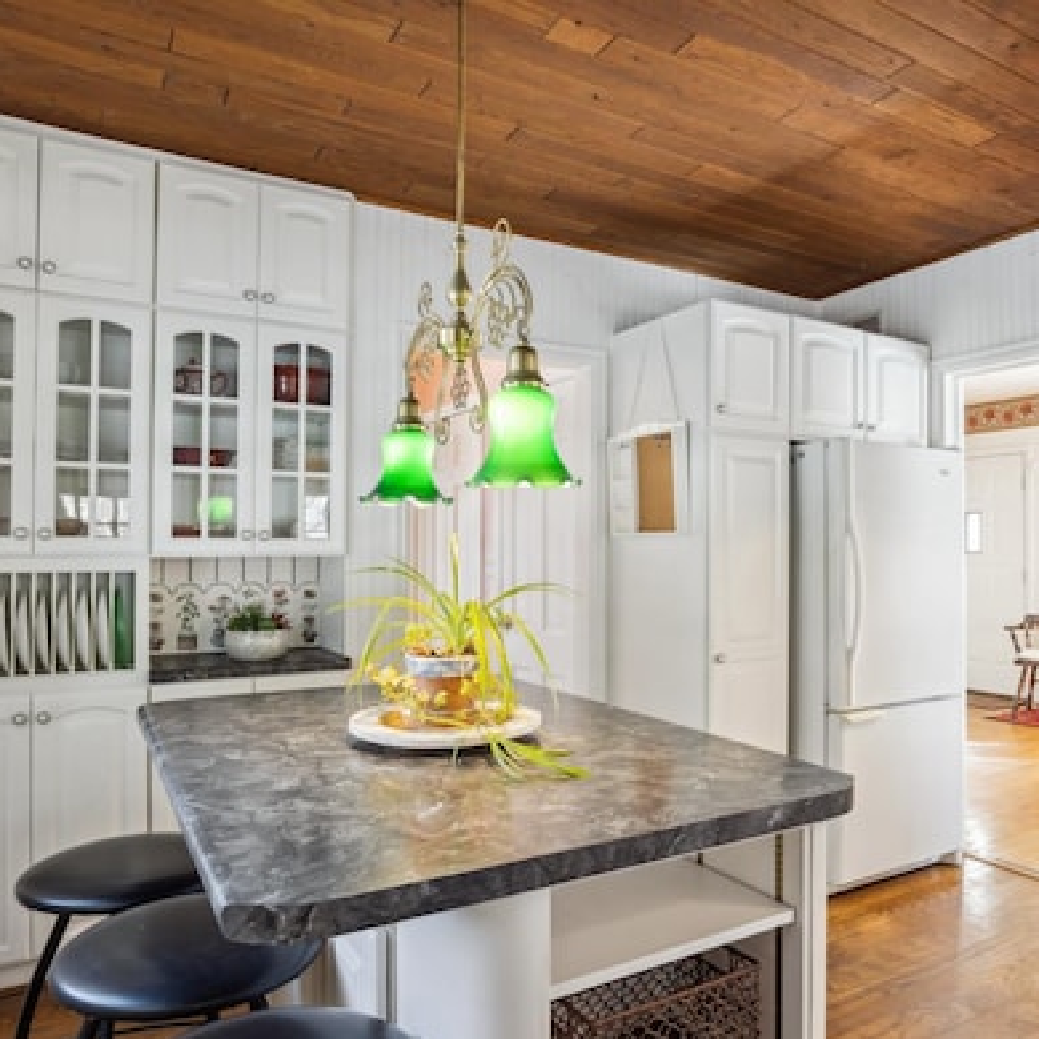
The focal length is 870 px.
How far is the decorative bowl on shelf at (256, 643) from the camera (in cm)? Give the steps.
Edge pixels: (224, 646), (289, 644)
Physical span ≈ 22.2 cm
Apparent span = √((289 - 224)² + (646 - 644)²) = 65 px
Depth = focal length · physical span / apparent span = 870 · 22.2 / 65 = 297.1 cm
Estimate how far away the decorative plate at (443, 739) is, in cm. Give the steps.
Edge pixels: (346, 729), (540, 729)
Physical span ≈ 36.1 cm
Apparent span = 540 - 346 = 194 px
Depth = focal length · physical span / apparent span = 870 · 36.1 / 194 = 161.9 cm
